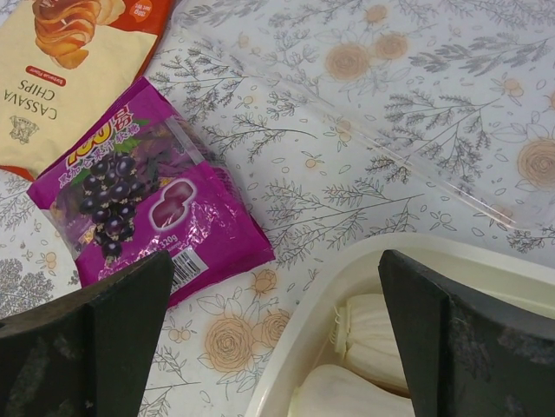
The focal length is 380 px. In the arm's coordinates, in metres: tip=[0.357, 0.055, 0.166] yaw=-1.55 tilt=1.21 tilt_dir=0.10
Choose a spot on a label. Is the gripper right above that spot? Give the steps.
Label: pixel (191, 267)
Going straight down, the gripper lands at: (306, 284)
Offset right in the picture ≈ -0.085 m
Offset up in the picture ≈ 0.019 m
Picture right, in the arm's axes = (cos(yaw), sin(yaw)) = (cos(-1.55), sin(-1.55)) = (0.021, -1.000)
Picture up, in the arm's axes = (-sin(yaw), cos(yaw)) = (1.000, 0.021)
Move = offset right * picture right + offset up * picture up = -0.085 * (0.021, -1.000) + 0.019 * (1.000, 0.021) = (0.017, 0.085) m
Goal = tip + move = (0.357, 0.055) + (0.017, 0.085) = (0.374, 0.140) m
Distance to move = sqrt(0.017^2 + 0.085^2) = 0.087 m
Lined up (within 0.02 m)? 0.087 >= 0.02, so no
